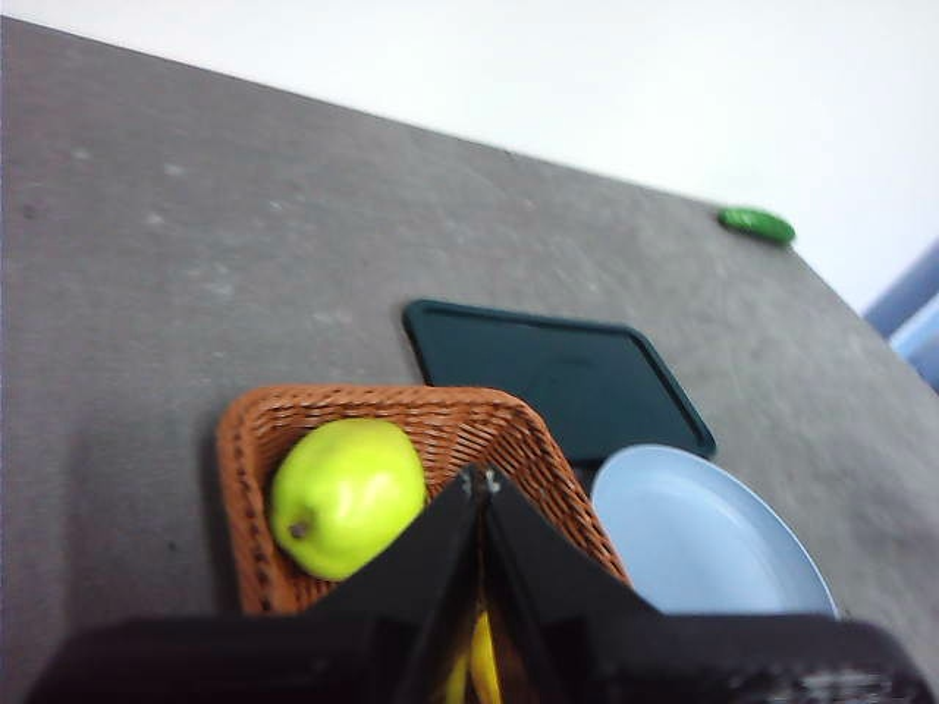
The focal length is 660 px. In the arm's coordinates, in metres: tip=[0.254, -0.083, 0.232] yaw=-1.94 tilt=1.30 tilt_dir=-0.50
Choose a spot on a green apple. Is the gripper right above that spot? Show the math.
Green apple: pixel (346, 492)
Going straight down, the gripper lands: below the picture
Offset right in the picture ≈ 0.000 m
Offset up in the picture ≈ 0.109 m
Picture right, in the arm's axes = (cos(yaw), sin(yaw)) = (cos(-1.94), sin(-1.94)) = (-0.361, -0.933)
Picture up, in the arm's axes = (-sin(yaw), cos(yaw)) = (0.933, -0.361)
Move = offset right × picture right + offset up × picture up = 0.000 × (-0.361, -0.933) + 0.109 × (0.933, -0.361) = (0.102, -0.039) m
New position = tip + move = (0.254, -0.083) + (0.102, -0.039) = (0.356, -0.122) m
Distance to move = √(0.102² + (-0.039)²) = 0.109 m
Lined up (within 0.02 m)? 0.109 ≥ 0.02, so no
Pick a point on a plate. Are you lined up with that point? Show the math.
Plate: pixel (702, 546)
Going straight down, the gripper lands: below the picture
Offset right in the picture ≈ 0.282 m
Offset up in the picture ≈ 0.219 m
Picture right, in the arm's axes = (cos(yaw), sin(yaw)) = (cos(-1.94), sin(-1.94)) = (-0.361, -0.933)
Picture up, in the arm's axes = (-sin(yaw), cos(yaw)) = (0.933, -0.361)
Move = offset right × picture right + offset up × picture up = 0.282 × (-0.361, -0.933) + 0.219 × (0.933, -0.361) = (0.103, -0.342) m
New position = tip + move = (0.254, -0.083) + (0.103, -0.342) = (0.357, -0.425) m
Distance to move = √(0.103² + (-0.342)²) = 0.357 m
Lined up (within 0.02 m)? 0.357 ≥ 0.02, so no
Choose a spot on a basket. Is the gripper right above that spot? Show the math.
Basket: pixel (458, 429)
Going straight down, the gripper lands: below the picture
Offset right in the picture ≈ 0.064 m
Offset up in the picture ≈ 0.208 m
Picture right, in the arm's axes = (cos(yaw), sin(yaw)) = (cos(-1.94), sin(-1.94)) = (-0.361, -0.933)
Picture up, in the arm's axes = (-sin(yaw), cos(yaw)) = (0.933, -0.361)
Move = offset right × picture right + offset up × picture up = 0.064 × (-0.361, -0.933) + 0.208 × (0.933, -0.361) = (0.171, -0.135) m
New position = tip + move = (0.254, -0.083) + (0.171, -0.135) = (0.425, -0.218) m
Distance to move = √(0.171² + (-0.135)²) = 0.218 m
Lined up (within 0.02 m)? 0.218 ≥ 0.02, so no
